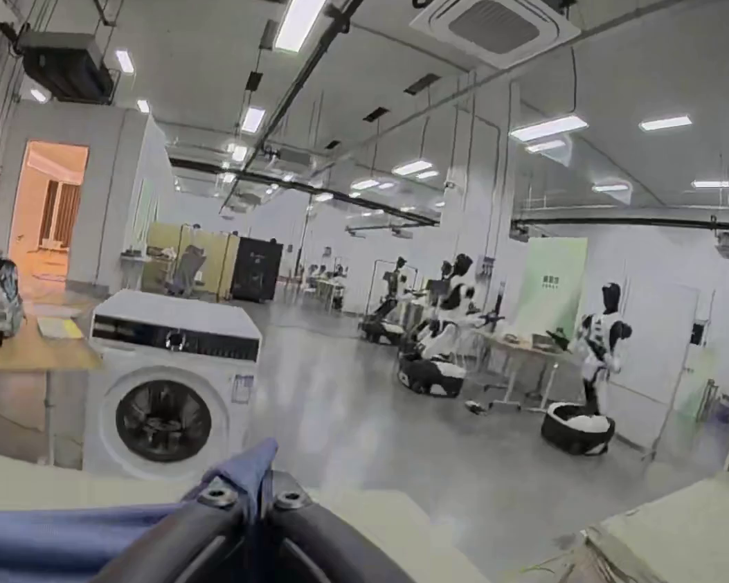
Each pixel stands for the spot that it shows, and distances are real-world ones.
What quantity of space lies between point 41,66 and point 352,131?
21.015 ft

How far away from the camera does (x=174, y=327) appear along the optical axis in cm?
117.0

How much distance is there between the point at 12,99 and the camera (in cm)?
388.3

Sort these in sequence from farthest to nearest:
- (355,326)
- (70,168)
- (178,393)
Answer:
(355,326) > (70,168) > (178,393)

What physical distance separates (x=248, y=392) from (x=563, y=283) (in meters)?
4.395

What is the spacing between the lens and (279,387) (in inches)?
138.38

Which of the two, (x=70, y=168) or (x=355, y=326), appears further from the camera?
(x=355, y=326)

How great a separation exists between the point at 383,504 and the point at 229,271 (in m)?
6.973

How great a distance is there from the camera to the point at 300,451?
2.397m

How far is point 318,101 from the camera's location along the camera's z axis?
8084 millimetres

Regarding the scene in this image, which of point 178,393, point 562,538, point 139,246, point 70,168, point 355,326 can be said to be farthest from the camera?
point 355,326

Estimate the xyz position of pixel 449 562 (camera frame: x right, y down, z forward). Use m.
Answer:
(0.226, 0.580, 0.735)

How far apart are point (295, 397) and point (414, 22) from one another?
341.0 cm

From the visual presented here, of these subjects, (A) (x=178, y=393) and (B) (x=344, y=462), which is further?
(B) (x=344, y=462)

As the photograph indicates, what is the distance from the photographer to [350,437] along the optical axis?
276.8 centimetres

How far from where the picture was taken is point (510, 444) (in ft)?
10.594

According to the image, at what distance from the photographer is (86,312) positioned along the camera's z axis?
3869 mm

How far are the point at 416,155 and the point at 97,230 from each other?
634.6 centimetres

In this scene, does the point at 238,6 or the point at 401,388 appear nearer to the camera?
the point at 401,388

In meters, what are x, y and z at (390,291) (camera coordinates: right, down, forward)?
(0.468, -0.007, 6.966)

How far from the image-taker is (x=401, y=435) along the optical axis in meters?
2.996

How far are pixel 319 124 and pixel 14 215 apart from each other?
6442 millimetres

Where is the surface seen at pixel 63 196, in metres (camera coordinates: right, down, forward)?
(-4.823, -1.654, 5.001)
